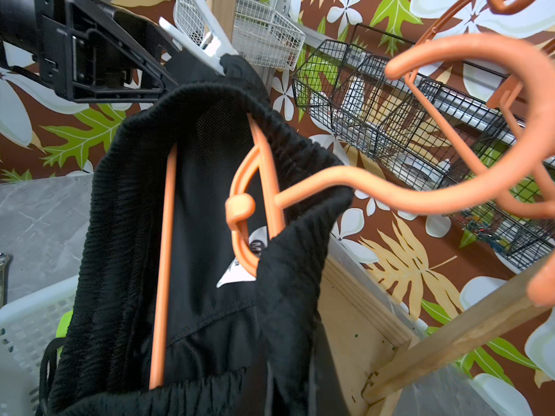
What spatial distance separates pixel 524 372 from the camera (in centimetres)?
42.2

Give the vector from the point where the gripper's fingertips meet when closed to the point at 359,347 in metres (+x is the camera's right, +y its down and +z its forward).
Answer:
(0.150, 0.197, 0.348)

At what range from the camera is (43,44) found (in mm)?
171

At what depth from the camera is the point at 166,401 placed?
4.62 inches

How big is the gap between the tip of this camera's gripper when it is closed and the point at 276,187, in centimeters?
6.0

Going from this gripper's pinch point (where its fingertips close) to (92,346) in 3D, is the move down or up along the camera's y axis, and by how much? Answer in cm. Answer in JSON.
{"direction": "down", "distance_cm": 2.4}

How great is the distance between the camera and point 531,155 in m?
0.058

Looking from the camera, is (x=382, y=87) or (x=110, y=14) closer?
(x=110, y=14)

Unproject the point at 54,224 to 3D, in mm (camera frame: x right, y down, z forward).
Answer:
(-438, 30, 460)

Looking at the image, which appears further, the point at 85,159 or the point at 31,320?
the point at 85,159

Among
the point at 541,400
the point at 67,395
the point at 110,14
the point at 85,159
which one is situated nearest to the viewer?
the point at 67,395

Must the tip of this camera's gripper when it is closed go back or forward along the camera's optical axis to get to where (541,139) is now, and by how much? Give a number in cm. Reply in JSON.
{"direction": "back", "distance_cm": 3.7}

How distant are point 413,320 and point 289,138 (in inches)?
24.61

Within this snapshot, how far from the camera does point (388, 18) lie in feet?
1.530

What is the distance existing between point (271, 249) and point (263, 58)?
0.591 metres

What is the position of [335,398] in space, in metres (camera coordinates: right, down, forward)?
(0.016, 0.048, 0.063)

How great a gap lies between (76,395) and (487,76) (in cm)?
59.2

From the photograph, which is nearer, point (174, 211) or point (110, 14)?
point (174, 211)

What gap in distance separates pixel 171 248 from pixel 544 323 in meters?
0.589

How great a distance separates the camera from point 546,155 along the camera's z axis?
0.058m

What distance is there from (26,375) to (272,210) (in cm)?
40.7

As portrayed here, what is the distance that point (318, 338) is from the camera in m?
0.075

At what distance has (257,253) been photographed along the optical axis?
11.2 cm

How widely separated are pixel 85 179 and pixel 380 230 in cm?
73.0

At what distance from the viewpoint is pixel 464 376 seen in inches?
18.90

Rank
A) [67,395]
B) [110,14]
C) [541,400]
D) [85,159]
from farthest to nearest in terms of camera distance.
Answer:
1. [85,159]
2. [541,400]
3. [110,14]
4. [67,395]

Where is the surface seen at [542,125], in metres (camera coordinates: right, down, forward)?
(0.067, -0.019, 0.058)
